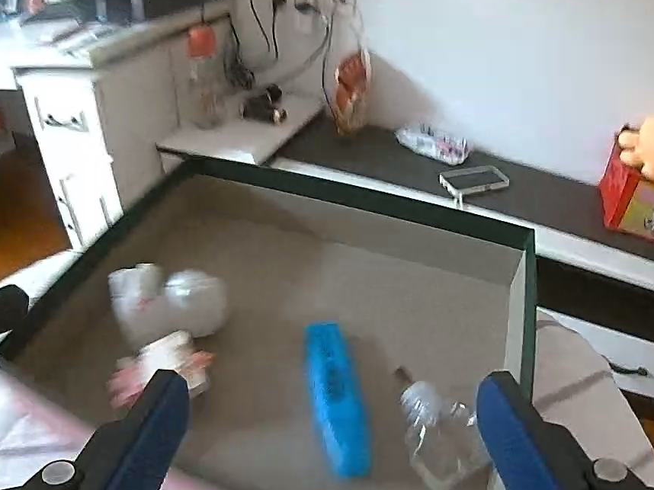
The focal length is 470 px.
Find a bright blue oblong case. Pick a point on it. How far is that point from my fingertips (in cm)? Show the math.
Where the fingertips would meet: pixel (333, 386), depth ≈ 12.9 cm
Bright blue oblong case: pixel (339, 408), depth ≈ 24.4 cm
Forward = object depth - fingertip depth = 24.4 - 12.9 = 11.5 cm
Right of the fingertips ≈ 0.4 cm
Down from the fingertips ≈ 4.5 cm
Distance = √(forward² + right² + down²) = √(11.5² + 0.4² + 4.5²) = 12.4 cm
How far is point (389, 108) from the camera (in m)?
1.23
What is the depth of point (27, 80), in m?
0.91
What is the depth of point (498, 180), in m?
1.07
